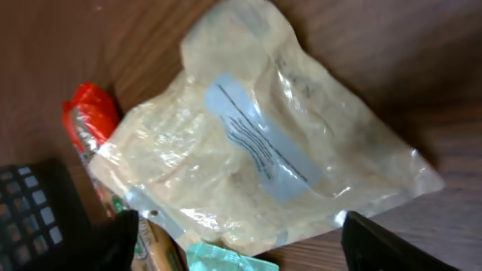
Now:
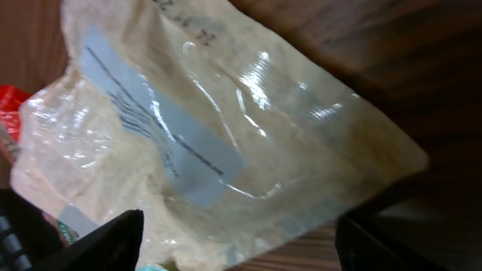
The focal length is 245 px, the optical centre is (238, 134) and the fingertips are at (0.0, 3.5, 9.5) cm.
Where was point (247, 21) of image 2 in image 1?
[337, 85]
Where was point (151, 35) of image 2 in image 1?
[272, 85]
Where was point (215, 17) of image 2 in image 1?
[316, 79]
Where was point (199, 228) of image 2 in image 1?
[269, 216]
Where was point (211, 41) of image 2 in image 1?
[311, 95]
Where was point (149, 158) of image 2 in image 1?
[237, 162]
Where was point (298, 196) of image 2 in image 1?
[353, 200]
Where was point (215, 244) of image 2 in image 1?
[274, 228]
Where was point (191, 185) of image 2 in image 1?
[279, 185]
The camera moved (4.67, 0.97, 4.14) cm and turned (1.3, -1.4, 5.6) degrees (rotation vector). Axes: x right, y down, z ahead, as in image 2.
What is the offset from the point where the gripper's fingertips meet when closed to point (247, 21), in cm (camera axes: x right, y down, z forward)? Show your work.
Same point in image 1: (337, 85)
Lens distortion: small
With the camera's turn undone = (337, 85) rotated by (-1.3, 1.4, -5.6) degrees = (339, 81)
Disparity in x = 339 - 247 = 92 px
Pixels from centre = 339 - 238 = 101 px
Depth = (focal length × move right - pixels from centre × move ahead) / disparity = (245 × 4.67 - 101 × 4.14) / 92 = (1144.15 - 418.14) / 92 = 726.01 / 92 = 7.9 cm
Right of the camera = (x - centre x) × depth / focal length = (247 - 238) × 7.9 / 245 = 0.3 cm
Down from the camera = (y - centre y) × depth / focal length = (21 - 134) × 7.9 / 245 = -3.6 cm
Offset = (right, down, depth) - fingertips = (0.3, -3.6, 7.9) - (0.0, 3.5, 9.5) = (0.3, -7.1, -1.6) cm
If I closed now, would that point be between the fingertips? no
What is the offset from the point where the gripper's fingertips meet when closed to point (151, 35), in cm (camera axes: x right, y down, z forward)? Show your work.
Same point in image 1: (272, 85)
Lens distortion: small
With the camera's turn undone = (272, 85) rotated by (-1.3, 1.4, -5.6) degrees = (273, 87)
Disparity in x = 273 - 151 = 122 px
Pixels from centre = 273 - 238 = 35 px
Depth = (focal length × move right - pixels from centre × move ahead) / disparity = (245 × 4.67 - 35 × 4.14) / 122 = (1144.15 - 144.9) / 122 = 999.25 / 122 = 8.2 cm
Right of the camera = (x - centre x) × depth / focal length = (151 - 238) × 8.2 / 245 = -2.9 cm
Down from the camera = (y - centre y) × depth / focal length = (35 - 134) × 8.2 / 245 = -3.3 cm
Offset = (right, down, depth) - fingertips = (-2.9, -3.3, 8.2) - (0.0, 3.5, 9.5) = (-2.9, -6.8, -1.3) cm
If I closed now, would that point be between the fingertips? no
